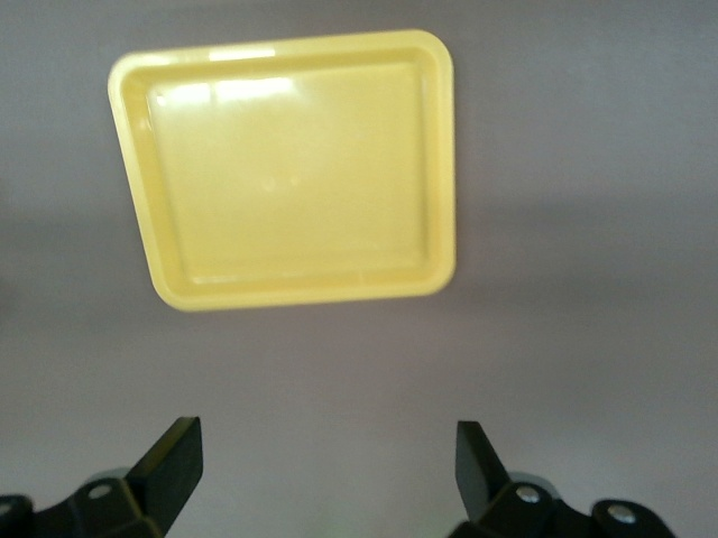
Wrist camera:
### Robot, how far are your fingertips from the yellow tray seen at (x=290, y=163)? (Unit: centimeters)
Approximately 35.6 cm.

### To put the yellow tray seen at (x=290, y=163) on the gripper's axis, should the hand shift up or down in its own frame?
Up.

